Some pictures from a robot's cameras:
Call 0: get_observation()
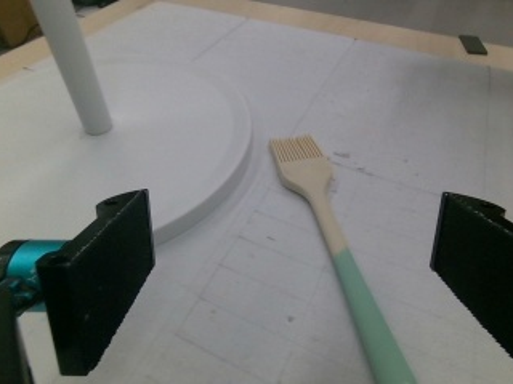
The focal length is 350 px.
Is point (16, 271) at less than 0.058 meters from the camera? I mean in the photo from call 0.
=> no
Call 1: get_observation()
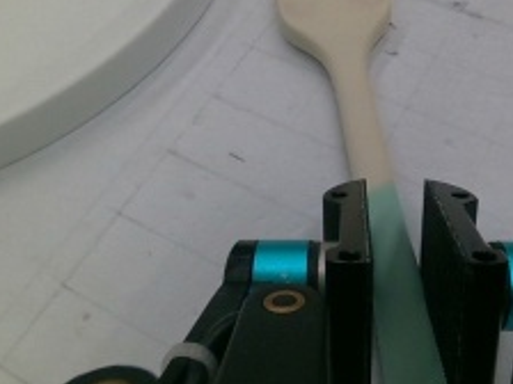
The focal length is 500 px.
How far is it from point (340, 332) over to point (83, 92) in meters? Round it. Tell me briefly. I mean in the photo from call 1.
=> 0.10 meters
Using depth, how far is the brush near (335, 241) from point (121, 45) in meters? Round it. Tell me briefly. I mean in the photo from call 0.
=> Straight line: 0.30 meters.
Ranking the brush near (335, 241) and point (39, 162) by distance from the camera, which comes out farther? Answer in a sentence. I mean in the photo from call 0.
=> That's point (39, 162).
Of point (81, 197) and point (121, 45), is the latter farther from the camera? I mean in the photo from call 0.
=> yes
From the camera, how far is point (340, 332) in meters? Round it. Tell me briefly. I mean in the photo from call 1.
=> Around 0.07 meters.
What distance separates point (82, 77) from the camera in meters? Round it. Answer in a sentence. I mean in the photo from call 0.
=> I'd say 0.21 meters.
